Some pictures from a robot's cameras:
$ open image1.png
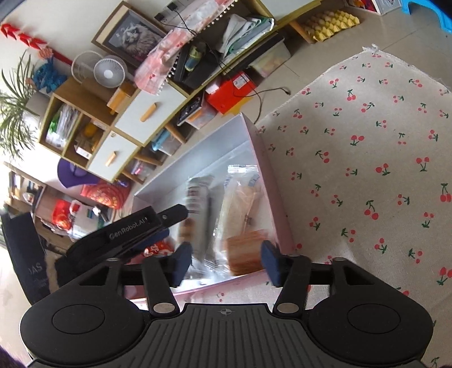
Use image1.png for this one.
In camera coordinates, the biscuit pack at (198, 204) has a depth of 26.6 cm.
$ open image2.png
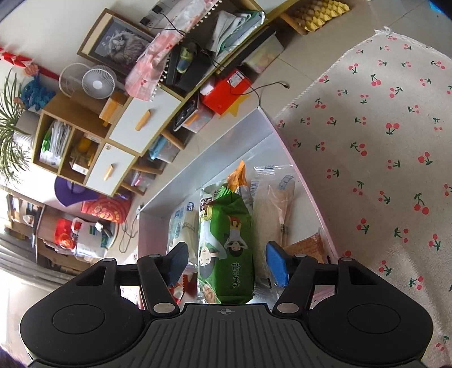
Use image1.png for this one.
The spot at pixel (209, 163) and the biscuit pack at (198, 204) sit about 8.0 cm from each other.
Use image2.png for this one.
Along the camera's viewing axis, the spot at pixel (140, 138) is 95.9 cm out.
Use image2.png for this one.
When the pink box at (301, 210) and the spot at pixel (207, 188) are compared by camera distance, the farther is the spot at pixel (207, 188).
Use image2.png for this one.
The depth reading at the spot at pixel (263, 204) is 19.2 cm.
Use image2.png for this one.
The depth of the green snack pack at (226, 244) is 16.7 cm.
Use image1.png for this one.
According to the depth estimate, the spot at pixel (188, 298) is 23.5 cm from the camera.
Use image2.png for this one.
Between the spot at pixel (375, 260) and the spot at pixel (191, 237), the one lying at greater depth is the spot at pixel (191, 237).
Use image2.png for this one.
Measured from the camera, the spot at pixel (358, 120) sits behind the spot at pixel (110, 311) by 12.2 cm.
